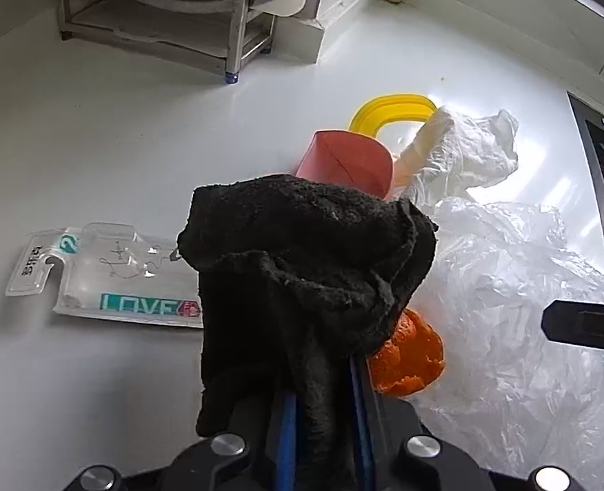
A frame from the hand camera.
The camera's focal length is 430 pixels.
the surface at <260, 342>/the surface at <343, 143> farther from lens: surface at <343, 143>
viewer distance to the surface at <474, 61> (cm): 50.4
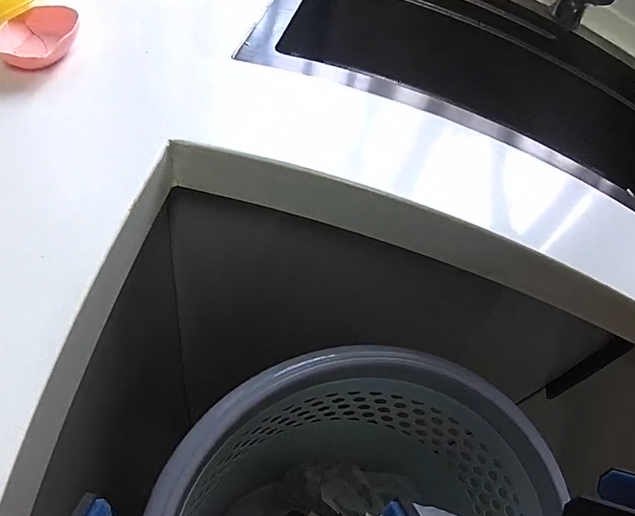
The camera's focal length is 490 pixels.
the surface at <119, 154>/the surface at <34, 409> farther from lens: surface at <119, 154>
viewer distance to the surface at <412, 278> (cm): 34.1
